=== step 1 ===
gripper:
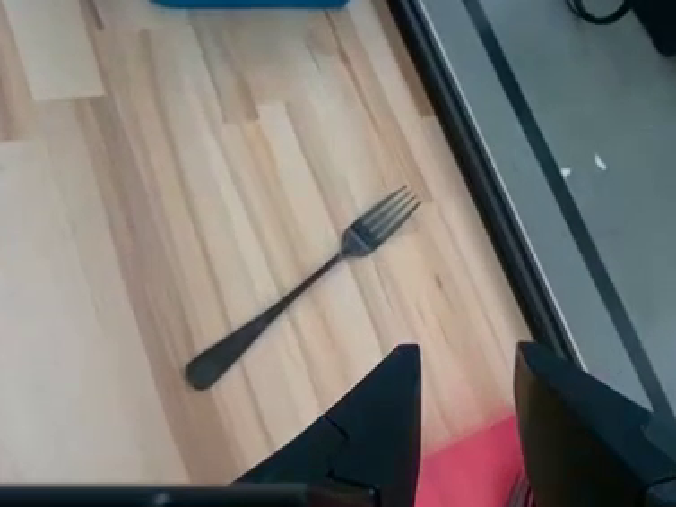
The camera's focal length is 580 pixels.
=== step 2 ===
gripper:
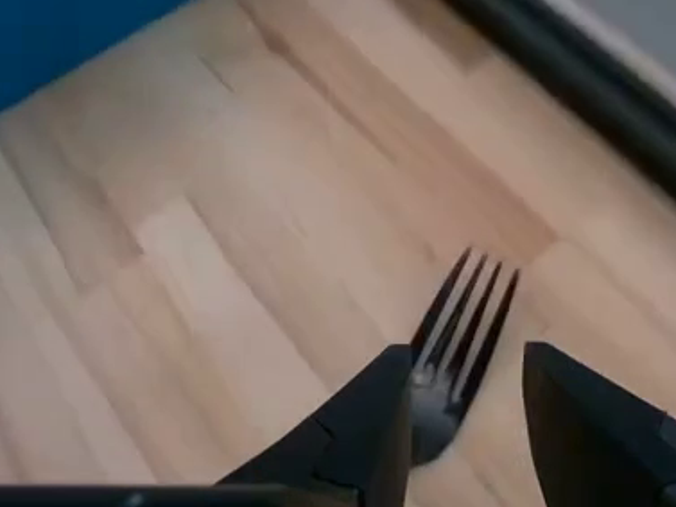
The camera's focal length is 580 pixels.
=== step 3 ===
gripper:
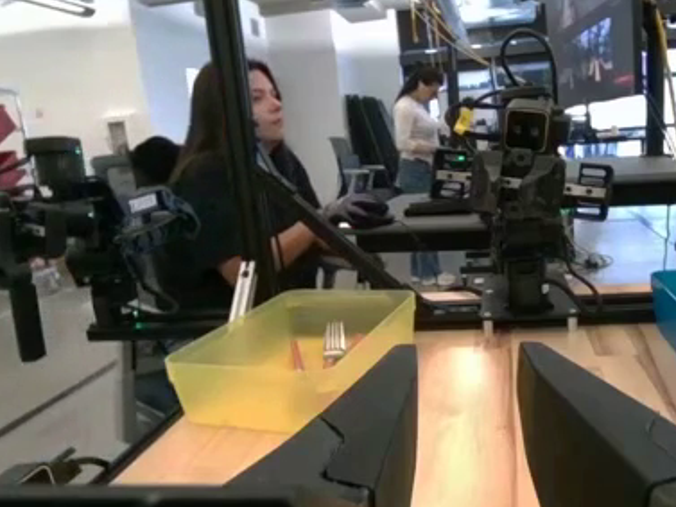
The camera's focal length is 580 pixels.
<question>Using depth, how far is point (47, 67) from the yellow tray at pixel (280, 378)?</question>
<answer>533.2 cm.</answer>
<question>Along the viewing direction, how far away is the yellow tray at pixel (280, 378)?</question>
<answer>53.3 cm.</answer>
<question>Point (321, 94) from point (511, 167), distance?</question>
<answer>475.9 cm.</answer>
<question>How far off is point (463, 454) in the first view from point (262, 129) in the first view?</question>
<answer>27.4 cm.</answer>
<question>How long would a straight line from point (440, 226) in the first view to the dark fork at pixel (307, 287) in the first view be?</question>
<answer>12.7 cm.</answer>
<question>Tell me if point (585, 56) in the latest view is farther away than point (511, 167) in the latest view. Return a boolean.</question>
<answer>True</answer>
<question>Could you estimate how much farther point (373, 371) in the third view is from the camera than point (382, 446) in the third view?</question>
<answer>2.5 cm.</answer>
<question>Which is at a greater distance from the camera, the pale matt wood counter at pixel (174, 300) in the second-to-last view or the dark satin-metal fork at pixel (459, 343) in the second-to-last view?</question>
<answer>The pale matt wood counter.</answer>
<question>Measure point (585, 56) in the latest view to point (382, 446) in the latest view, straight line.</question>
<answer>133.5 cm.</answer>
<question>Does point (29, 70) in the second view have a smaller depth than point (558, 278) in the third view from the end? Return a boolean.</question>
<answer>True</answer>
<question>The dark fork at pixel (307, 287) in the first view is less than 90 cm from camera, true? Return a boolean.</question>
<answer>True</answer>
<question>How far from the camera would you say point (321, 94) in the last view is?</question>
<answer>515.7 cm.</answer>
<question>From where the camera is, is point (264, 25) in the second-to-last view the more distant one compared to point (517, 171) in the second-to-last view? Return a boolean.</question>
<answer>True</answer>
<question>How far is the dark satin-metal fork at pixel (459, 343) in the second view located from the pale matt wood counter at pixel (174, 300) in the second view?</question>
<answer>9.9 cm.</answer>
